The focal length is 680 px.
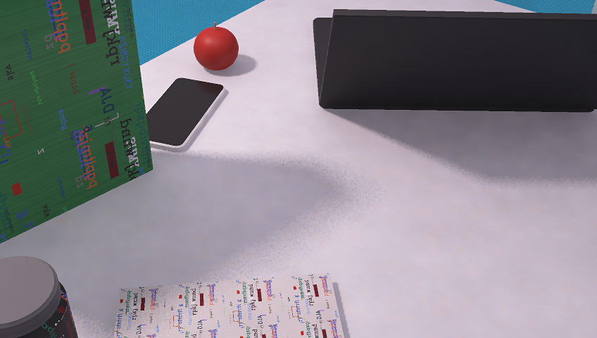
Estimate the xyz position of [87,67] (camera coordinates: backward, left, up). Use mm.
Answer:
(-628, 194, 93)

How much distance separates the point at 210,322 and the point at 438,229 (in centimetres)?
25.1

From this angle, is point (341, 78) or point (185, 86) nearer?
point (341, 78)

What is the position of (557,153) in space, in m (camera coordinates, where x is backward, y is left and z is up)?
(-0.794, -0.301, 0.018)

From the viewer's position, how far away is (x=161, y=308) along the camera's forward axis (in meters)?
0.584

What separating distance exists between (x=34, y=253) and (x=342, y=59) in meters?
0.365

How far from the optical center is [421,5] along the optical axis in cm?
110.7

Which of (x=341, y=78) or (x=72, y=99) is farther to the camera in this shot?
(x=341, y=78)

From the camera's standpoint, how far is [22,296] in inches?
17.18

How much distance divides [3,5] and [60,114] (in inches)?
4.64

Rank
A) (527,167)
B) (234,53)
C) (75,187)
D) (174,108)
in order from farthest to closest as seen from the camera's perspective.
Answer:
(234,53), (174,108), (527,167), (75,187)

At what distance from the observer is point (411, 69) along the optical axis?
29.62 inches

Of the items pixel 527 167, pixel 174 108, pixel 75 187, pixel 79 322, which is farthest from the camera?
pixel 174 108

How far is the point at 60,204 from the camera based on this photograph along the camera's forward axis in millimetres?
681

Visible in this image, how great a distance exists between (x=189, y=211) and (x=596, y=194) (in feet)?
1.424

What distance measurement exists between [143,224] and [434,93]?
14.68 inches

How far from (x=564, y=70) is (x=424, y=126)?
17.0 centimetres

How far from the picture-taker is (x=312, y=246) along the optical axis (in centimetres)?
66.3

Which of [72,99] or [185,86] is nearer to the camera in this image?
[72,99]

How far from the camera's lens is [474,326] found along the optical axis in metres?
0.590

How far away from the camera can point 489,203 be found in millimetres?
721

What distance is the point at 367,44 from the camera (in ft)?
2.285

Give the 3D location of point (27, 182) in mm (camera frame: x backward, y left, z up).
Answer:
(-642, 254, -13)
